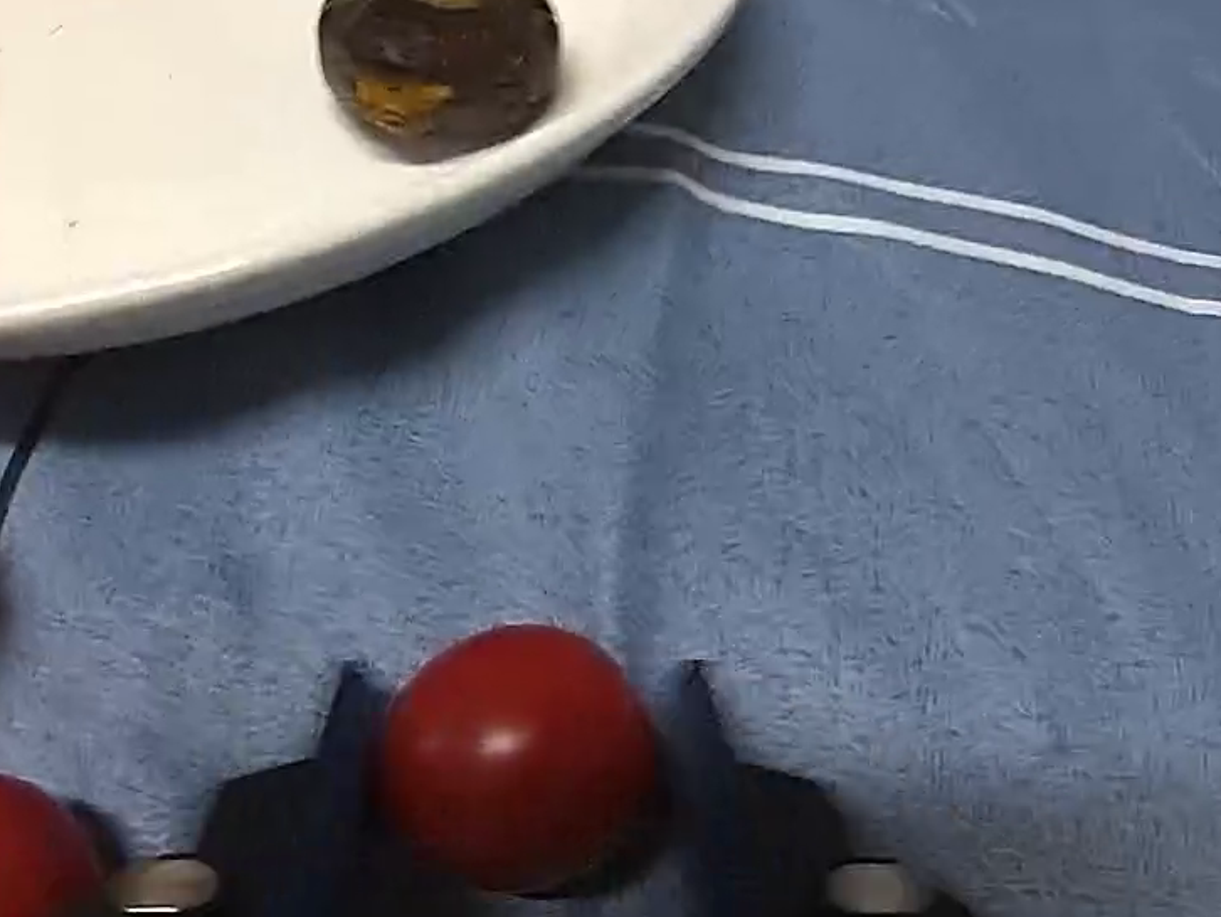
<question>If pixel size alone were used to judge real size, would that method underestimate or overestimate the red tomato at column 515, row 746 relative to the dark brown wrinkled fruit at column 439, row 47?</question>
<answer>Overestimate.</answer>
<question>Starting at the middle of the photo, does the path to the white plate at column 132, row 162 head towards or away from the right border?</question>
<answer>Away from.</answer>
<question>A robot must reject the incorrect claim about distance to the camera. Which does it reject: the dark brown wrinkled fruit at column 439, row 47 is nearer or the red tomato at column 515, row 746 is nearer?</question>
<answer>The dark brown wrinkled fruit is nearer.</answer>
